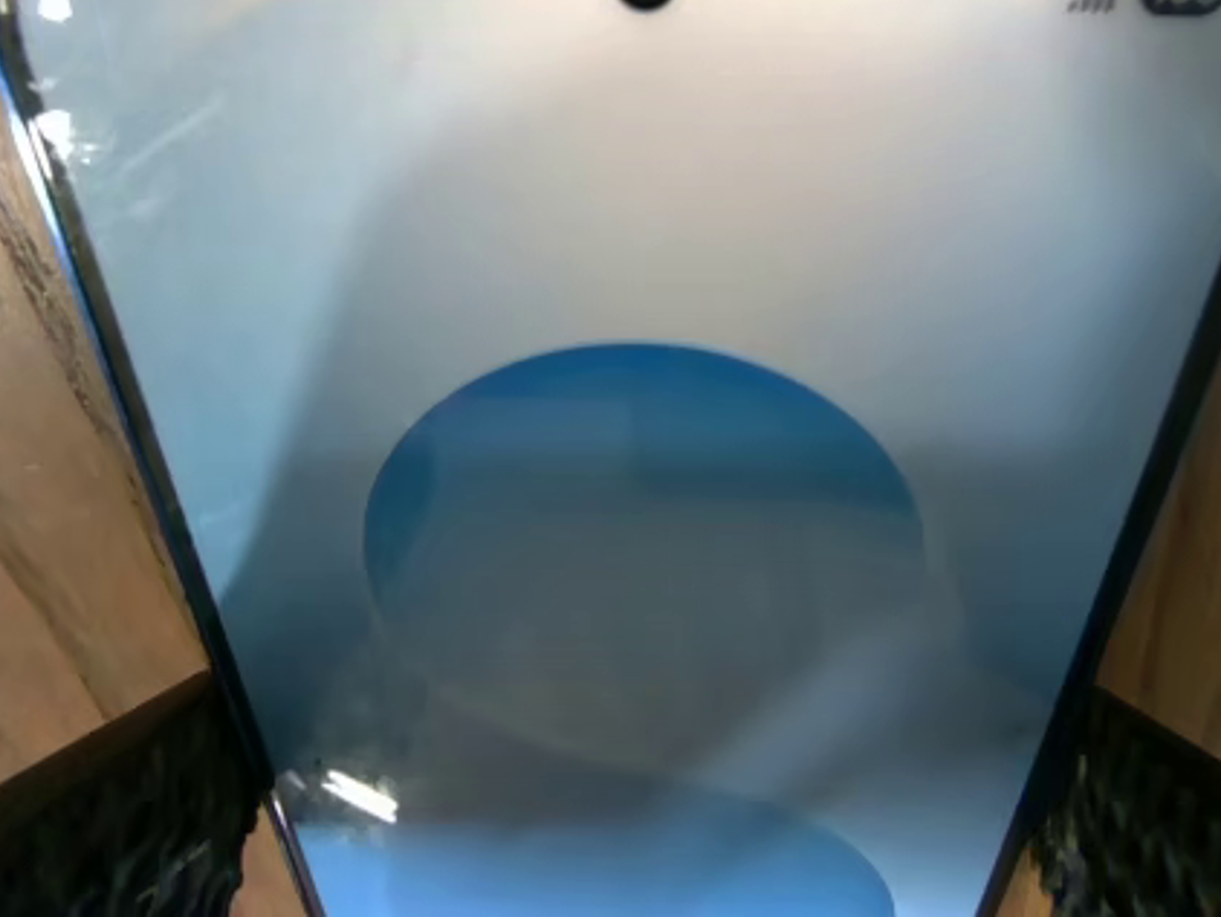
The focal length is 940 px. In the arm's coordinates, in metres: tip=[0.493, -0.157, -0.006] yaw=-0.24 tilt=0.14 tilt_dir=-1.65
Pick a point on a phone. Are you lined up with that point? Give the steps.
Phone: pixel (661, 224)
Going straight down, the gripper lands at: (643, 729)
Error right in the picture ≈ 0.001 m
Error up in the picture ≈ 0.056 m
Picture right, in the arm's axes = (cos(yaw), sin(yaw)) = (cos(-0.24), sin(-0.24)) = (0.971, -0.238)
Picture up, in the arm's axes = (-sin(yaw), cos(yaw)) = (0.238, 0.971)
Move = error right × picture right + error up × picture up = 0.001 × (0.971, -0.238) + 0.056 × (0.238, 0.971) = (0.014, 0.054) m
New position = tip + move = (0.493, -0.157) + (0.014, 0.054) = (0.507, -0.103) m
Distance to move = √(0.014² + 0.054²) = 0.056 m
Lined up (within 0.02 m)? 0.056 ≥ 0.02, so no
